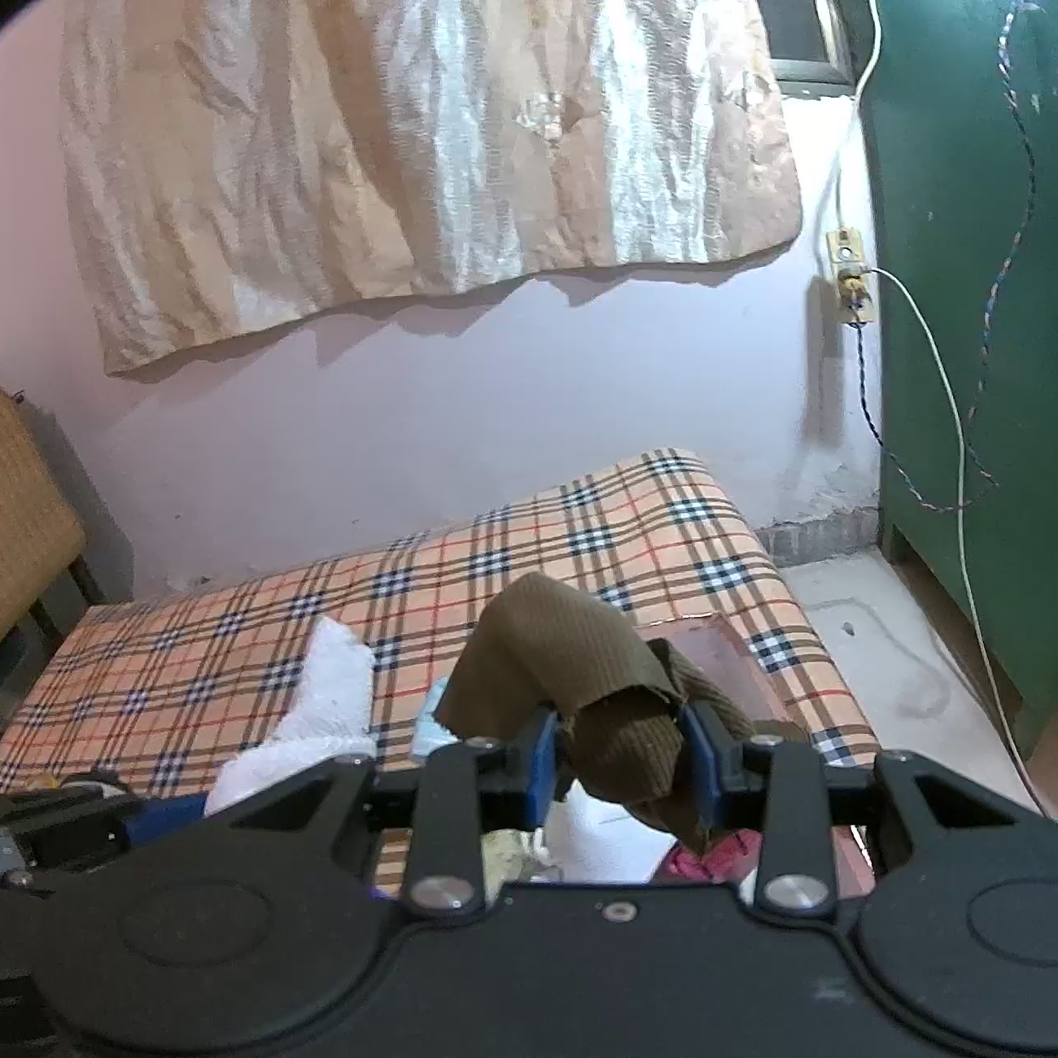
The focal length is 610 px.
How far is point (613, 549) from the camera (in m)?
0.552
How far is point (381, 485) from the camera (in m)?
1.077
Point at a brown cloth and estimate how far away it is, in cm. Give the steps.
Location: (545, 640)
Edge pixels: (574, 774), (640, 638)
Apparent size = sqrt((640 - 574)**2 + (774 - 638)**2) = 151 px
True size ~ 3.5 cm
Depth = focal length * true size / apparent size = 610 * 3.5 / 151 = 14.1 cm
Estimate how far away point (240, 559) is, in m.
1.121
